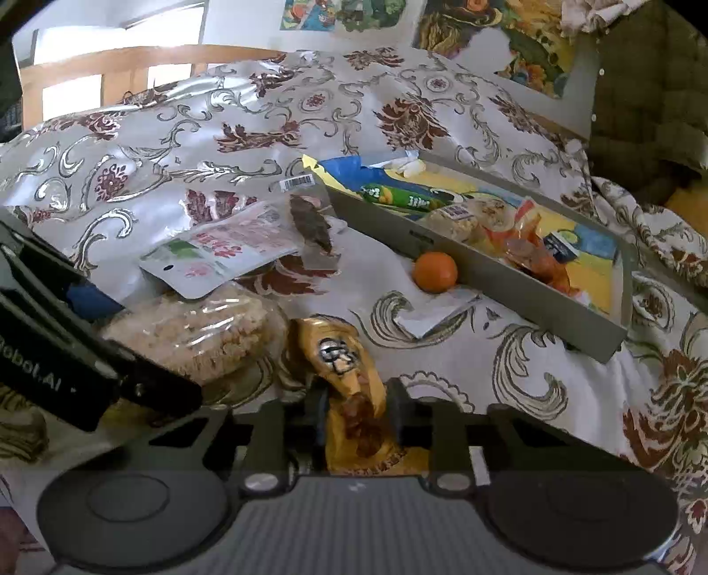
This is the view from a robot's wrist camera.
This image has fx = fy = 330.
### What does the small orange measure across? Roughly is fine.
roughly 34 mm

